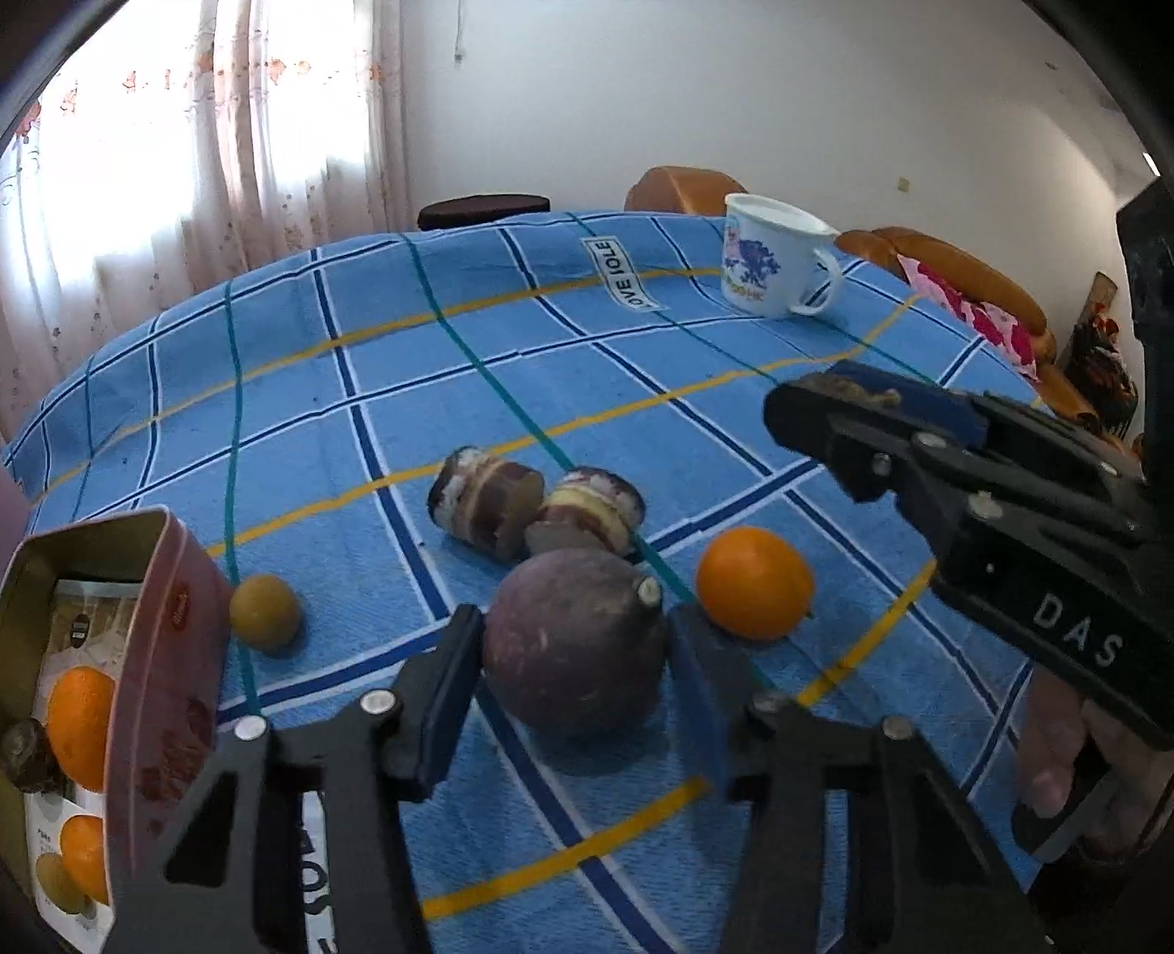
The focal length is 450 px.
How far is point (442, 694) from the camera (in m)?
0.080
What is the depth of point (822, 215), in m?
1.874
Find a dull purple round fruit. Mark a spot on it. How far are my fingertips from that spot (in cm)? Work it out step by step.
Where the fingertips would meet: pixel (573, 618), depth ~ 13.1 cm
Dull purple round fruit: pixel (577, 634), depth ~ 9.5 cm
Ahead = object depth - fingertip depth = 9.5 - 13.1 = -3.6 cm
Right of the fingertips ~ 0.1 cm
Down from the fingertips ~ -0.6 cm
Straight-line distance = sqrt(ahead**2 + right**2 + down**2) = sqrt((-3.6)**2 + 0.1**2 + (-0.6)**2) = 3.7 cm
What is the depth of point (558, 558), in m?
0.112
